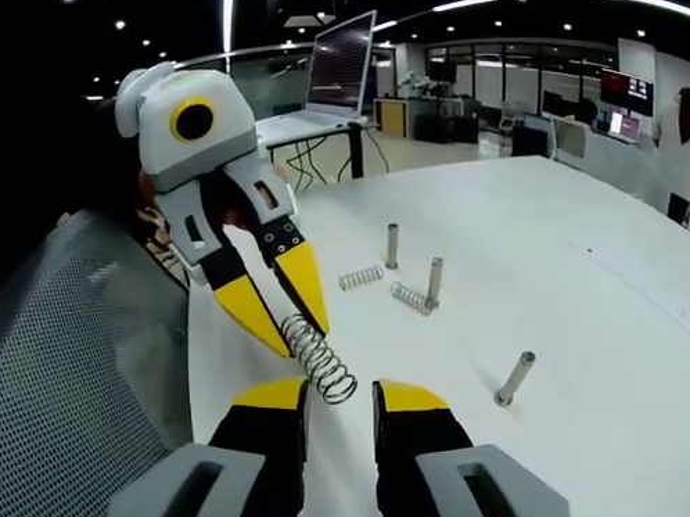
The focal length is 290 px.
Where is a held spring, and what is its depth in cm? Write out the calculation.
Position in the image: (319, 359)
Endpoints: (303, 369), (330, 347)
Apparent span = √((330 - 303)² + (369 - 347)²) = 35 px
Physical span ≈ 1.6 cm
Distance = focal length × physical span / apparent span = 290 × 1.6 / 35 = 13.3 cm
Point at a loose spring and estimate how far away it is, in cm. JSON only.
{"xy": [359, 277], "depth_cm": 34.7}
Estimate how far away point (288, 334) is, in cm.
13.9
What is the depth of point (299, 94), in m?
5.298
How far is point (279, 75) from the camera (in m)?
5.083
